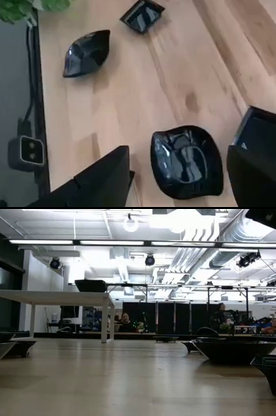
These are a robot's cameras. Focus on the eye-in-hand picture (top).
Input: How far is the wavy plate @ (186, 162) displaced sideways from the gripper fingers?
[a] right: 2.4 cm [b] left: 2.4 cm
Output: a
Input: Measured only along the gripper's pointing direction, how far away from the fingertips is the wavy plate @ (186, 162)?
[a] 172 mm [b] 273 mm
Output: a
